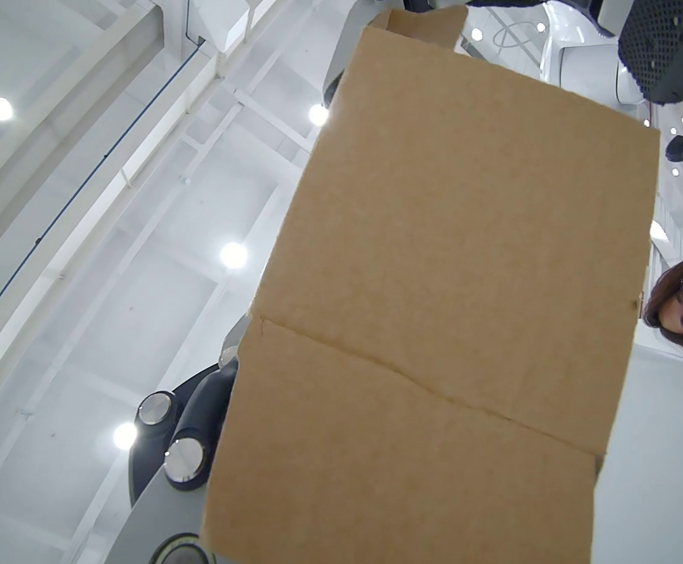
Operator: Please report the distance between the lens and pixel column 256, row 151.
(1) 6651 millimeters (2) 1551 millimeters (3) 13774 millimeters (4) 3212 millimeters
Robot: 4
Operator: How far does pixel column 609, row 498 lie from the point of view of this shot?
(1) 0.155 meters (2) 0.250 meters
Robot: 2
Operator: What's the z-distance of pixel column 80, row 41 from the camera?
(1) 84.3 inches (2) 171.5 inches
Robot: 1
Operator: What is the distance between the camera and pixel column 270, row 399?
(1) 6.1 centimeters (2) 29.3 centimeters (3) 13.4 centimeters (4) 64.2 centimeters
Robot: 1
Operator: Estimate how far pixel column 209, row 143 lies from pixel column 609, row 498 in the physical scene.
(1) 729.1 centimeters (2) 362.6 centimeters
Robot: 2
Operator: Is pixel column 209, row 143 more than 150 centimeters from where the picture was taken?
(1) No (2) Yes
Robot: 2
